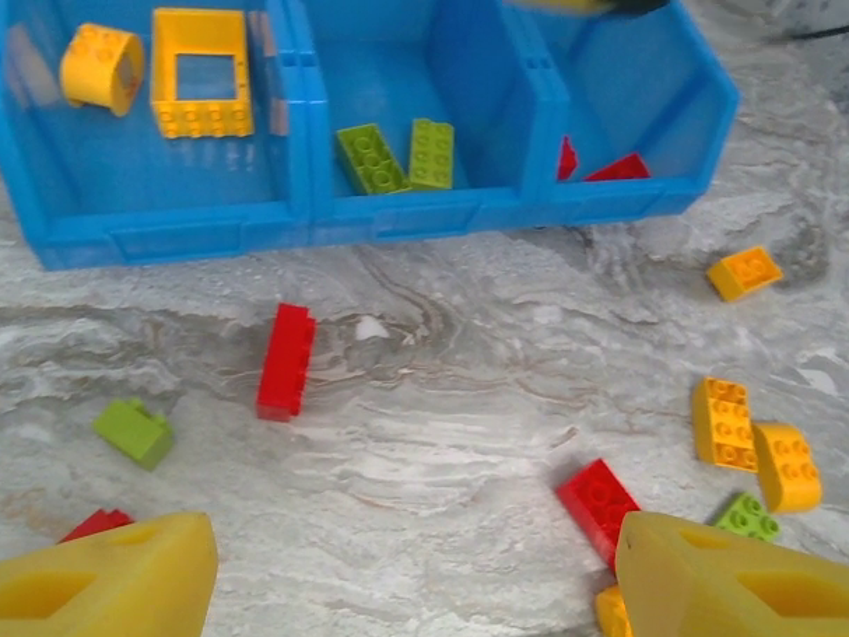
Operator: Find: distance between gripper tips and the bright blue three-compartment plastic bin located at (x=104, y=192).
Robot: 0.364 m.
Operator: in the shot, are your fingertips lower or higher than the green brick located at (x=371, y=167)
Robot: Lower.
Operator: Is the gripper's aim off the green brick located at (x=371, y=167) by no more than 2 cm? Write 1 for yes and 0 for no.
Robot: 0
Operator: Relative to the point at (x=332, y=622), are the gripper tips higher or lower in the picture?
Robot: Higher.
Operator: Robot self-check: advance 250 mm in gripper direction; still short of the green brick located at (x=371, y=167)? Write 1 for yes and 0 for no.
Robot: 1
